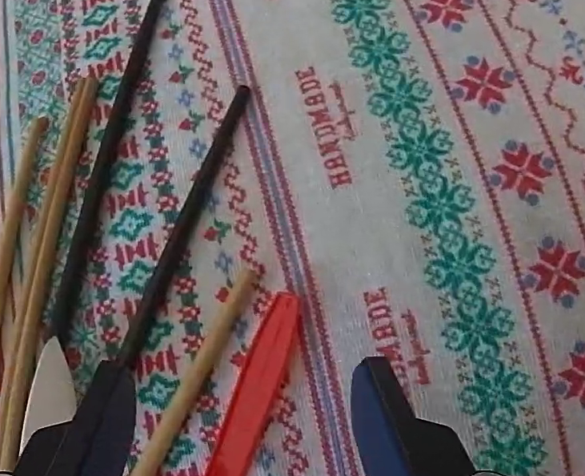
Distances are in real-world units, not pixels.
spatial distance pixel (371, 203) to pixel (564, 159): 5.6 cm
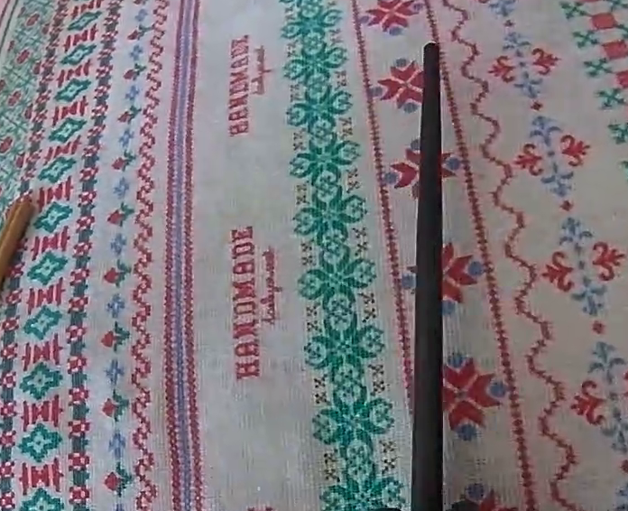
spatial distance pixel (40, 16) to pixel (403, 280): 21.2 cm
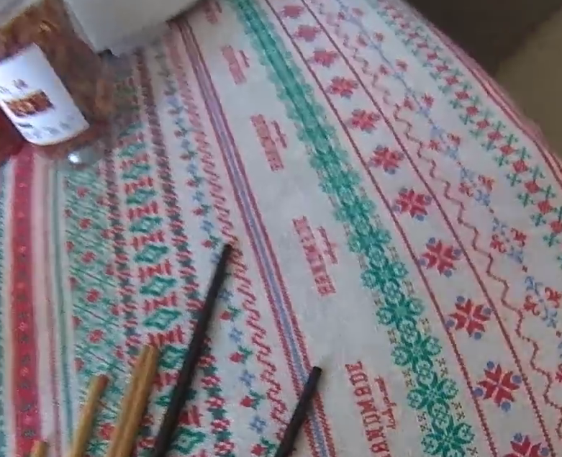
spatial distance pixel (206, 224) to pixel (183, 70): 12.5 cm
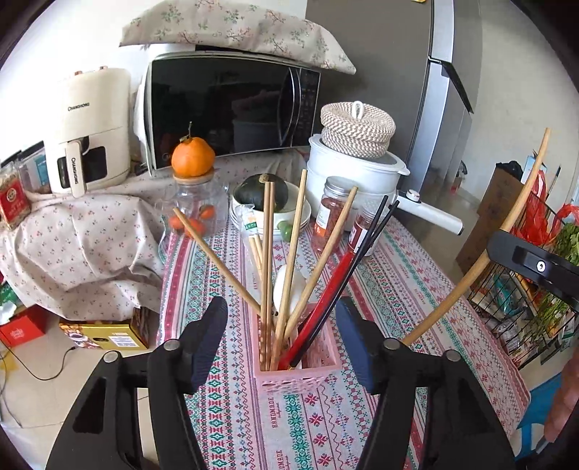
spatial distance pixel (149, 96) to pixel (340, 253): 51.0 cm
